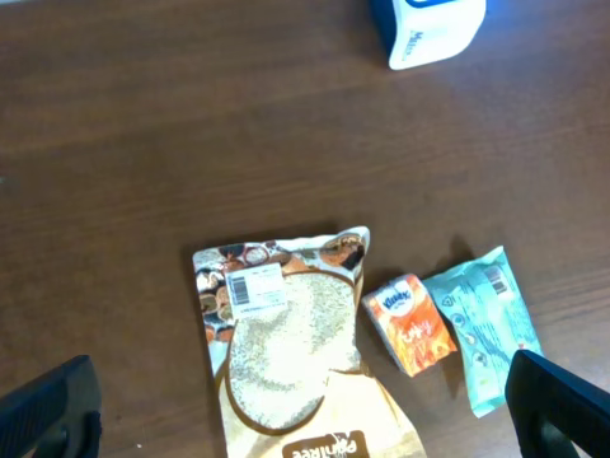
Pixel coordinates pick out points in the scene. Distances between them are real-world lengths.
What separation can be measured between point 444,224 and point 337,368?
0.557 ft

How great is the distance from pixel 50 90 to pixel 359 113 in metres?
0.292

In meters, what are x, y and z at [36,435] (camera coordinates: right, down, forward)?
(-0.048, 0.037, 0.074)

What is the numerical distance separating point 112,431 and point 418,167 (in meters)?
0.359

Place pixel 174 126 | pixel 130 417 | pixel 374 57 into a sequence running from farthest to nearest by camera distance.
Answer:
pixel 374 57
pixel 174 126
pixel 130 417

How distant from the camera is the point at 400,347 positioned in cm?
34.4

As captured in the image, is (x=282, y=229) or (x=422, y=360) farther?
(x=282, y=229)

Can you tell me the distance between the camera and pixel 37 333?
0.345m

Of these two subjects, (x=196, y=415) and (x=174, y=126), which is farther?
(x=174, y=126)

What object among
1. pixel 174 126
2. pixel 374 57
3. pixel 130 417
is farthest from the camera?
pixel 374 57

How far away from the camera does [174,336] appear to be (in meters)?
0.355

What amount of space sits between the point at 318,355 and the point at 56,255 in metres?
0.242

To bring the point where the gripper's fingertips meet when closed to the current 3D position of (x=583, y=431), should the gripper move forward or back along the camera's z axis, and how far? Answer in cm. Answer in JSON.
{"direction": "back", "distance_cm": 2.5}

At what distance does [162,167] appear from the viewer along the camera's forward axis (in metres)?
0.379

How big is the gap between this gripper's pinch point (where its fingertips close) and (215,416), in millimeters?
291

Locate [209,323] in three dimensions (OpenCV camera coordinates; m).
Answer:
(-0.082, 0.080, 0.351)

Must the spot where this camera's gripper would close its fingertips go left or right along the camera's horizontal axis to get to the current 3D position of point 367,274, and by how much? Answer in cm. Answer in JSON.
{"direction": "right", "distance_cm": 5.9}

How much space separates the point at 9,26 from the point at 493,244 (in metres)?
0.507

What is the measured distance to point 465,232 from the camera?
39.7 centimetres

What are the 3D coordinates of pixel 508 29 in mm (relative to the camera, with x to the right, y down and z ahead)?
(220, -215, 442)

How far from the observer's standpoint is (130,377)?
346 mm

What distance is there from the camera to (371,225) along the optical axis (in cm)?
38.9

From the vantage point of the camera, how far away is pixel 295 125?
0.399 meters

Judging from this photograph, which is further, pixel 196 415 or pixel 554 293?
pixel 554 293

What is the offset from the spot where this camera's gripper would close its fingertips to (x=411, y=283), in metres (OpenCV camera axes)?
(0.093, 0.013, 0.263)

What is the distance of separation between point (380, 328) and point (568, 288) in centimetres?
20.1

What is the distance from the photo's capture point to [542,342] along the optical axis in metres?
0.387
